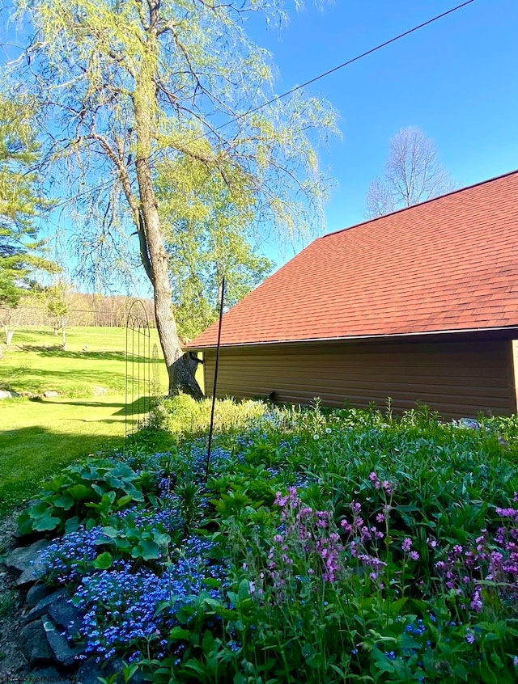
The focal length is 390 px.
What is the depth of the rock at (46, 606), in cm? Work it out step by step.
Edge pixels: (26, 621), (63, 589)
Physical size ≈ 26.2 cm
Apparent size = sqrt((63 - 26)^2 + (621 - 589)^2) = 49 px
Depth = focal length * physical size / apparent size = 390 * 26.2 / 49 = 208.5 cm
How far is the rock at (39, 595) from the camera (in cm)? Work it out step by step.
Edge pixels: (26, 605), (48, 586)
Physical size ≈ 16.5 cm
Apparent size = sqrt((48 - 26)^2 + (605 - 586)^2) = 29 px
Depth = focal length * physical size / apparent size = 390 * 16.5 / 29 = 221.9 cm
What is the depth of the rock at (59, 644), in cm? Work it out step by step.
Edge pixels: (42, 618), (74, 664)
Physical size ≈ 25.0 cm
Apparent size = sqrt((74 - 42)^2 + (664 - 618)^2) = 56 px
Depth = focal length * physical size / apparent size = 390 * 25.0 / 56 = 174.1 cm
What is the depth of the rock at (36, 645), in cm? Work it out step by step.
Edge pixels: (30, 622), (43, 664)
Physical size ≈ 21.0 cm
Apparent size = sqrt((43 - 30)^2 + (664 - 622)^2) = 44 px
Depth = focal length * physical size / apparent size = 390 * 21.0 / 44 = 186.1 cm
